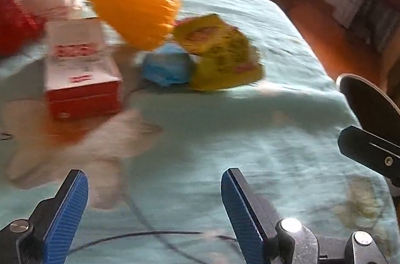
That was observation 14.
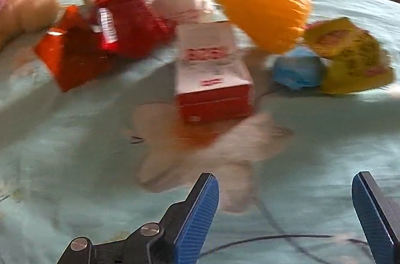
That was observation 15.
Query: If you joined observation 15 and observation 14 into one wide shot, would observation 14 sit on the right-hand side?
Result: yes
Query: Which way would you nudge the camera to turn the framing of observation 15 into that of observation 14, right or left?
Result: right
